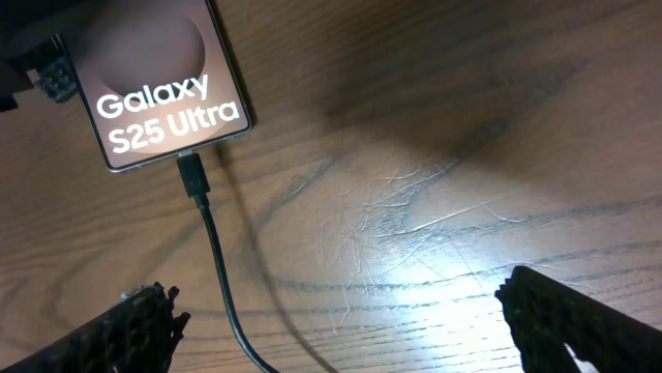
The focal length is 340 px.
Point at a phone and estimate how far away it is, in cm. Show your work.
Position in the image: (146, 52)
Edge pixels: (82, 99), (225, 48)
Span in the image = sqrt((225 - 82)^2 + (99 - 48)^2) = 152 px
True span ≈ 8.1 cm
Distance = focal length * true span / span in the image = 340 * 8.1 / 152 = 18.1 cm
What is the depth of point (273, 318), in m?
0.207
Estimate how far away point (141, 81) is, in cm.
18.1
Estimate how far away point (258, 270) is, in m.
0.206
